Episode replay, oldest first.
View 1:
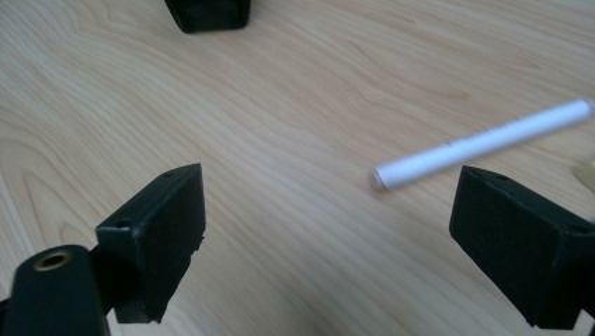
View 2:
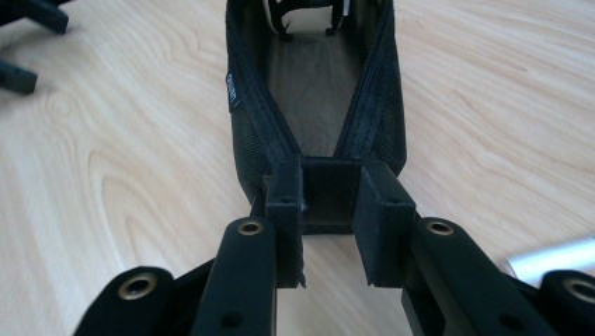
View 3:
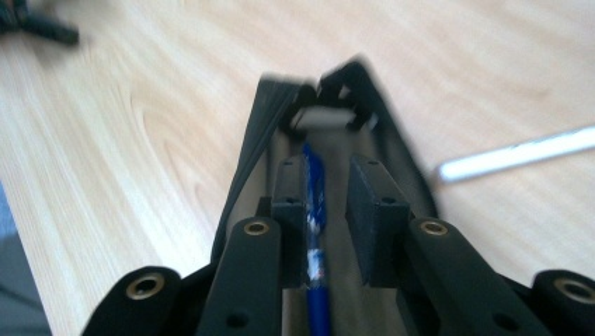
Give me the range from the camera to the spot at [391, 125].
Approximately 17 centimeters.
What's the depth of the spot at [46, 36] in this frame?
Estimated at 29 centimeters.
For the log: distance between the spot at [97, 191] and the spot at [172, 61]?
My estimate is 13 centimeters.
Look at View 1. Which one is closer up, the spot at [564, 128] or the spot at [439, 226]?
The spot at [439, 226] is nearer the lens.
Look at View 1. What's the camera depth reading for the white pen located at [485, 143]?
The camera is 17 centimeters from the white pen located at [485, 143].
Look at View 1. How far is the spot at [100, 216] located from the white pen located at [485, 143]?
Approximately 21 centimeters.
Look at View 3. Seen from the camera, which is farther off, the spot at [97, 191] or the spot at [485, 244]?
The spot at [97, 191] is further away.
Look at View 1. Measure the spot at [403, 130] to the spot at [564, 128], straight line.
Around 10 centimeters, point to point.
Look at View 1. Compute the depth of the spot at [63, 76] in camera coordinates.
It's about 23 centimeters away.
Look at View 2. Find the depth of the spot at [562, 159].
Approximately 18 centimeters.
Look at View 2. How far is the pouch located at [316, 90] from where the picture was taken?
It's roughly 23 centimeters from the lens.
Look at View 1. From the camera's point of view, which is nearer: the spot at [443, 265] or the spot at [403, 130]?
The spot at [443, 265] is nearer.
